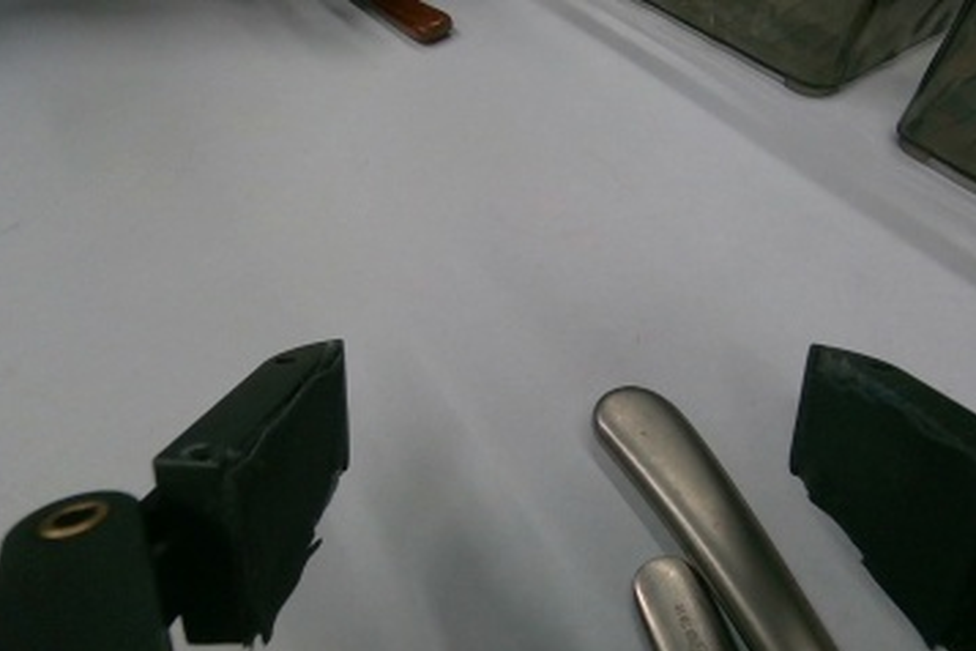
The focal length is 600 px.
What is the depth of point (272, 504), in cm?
6.5
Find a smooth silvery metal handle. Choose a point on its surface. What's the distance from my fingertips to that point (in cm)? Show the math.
Where the fingertips would meet: at (557, 362), depth: about 11.2 cm
Smooth silvery metal handle: at (654, 444), depth: about 12.2 cm
Forward = object depth - fingertip depth = 12.2 - 11.2 = 1.0 cm
Right of the fingertips: about 2.1 cm
Down from the fingertips: about 1.7 cm
Distance = sqrt(forward^2 + right^2 + down^2) = sqrt(1.0^2 + 2.1^2 + 1.7^2) = 2.9 cm
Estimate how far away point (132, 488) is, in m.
0.125
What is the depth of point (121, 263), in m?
0.167
